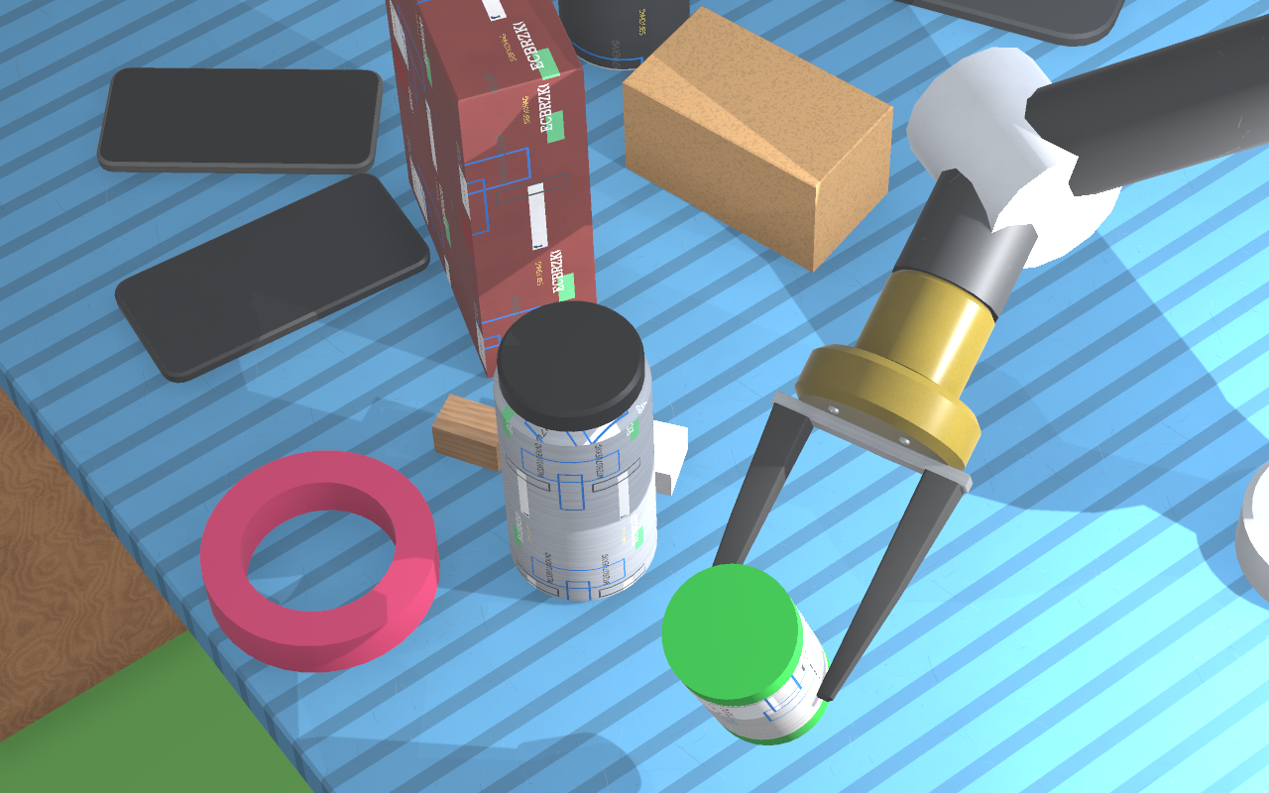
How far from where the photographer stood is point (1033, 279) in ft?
5.086

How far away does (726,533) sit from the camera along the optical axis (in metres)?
1.275

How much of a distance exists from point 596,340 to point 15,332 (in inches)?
14.67

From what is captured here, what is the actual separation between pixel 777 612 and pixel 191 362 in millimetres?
453

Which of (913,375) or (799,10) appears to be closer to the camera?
(913,375)

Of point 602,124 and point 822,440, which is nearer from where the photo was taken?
point 822,440

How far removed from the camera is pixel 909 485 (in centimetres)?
147.2

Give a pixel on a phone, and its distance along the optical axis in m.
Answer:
(271, 277), 1.554 m

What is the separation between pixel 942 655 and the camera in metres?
1.411

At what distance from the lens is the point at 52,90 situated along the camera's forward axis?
1651 millimetres

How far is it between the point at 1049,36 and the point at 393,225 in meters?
0.385

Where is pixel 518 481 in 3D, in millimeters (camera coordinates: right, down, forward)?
(-54, 39, 1368)

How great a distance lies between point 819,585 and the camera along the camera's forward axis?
56.59 inches

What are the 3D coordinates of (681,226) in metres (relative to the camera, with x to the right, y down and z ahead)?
(0.025, -0.091, 1.578)

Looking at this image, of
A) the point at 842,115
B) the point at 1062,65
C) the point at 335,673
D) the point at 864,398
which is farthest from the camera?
the point at 1062,65

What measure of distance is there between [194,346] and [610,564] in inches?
10.60

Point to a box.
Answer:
[757,137]

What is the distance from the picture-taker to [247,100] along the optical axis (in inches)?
64.21

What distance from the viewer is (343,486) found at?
145.3 centimetres
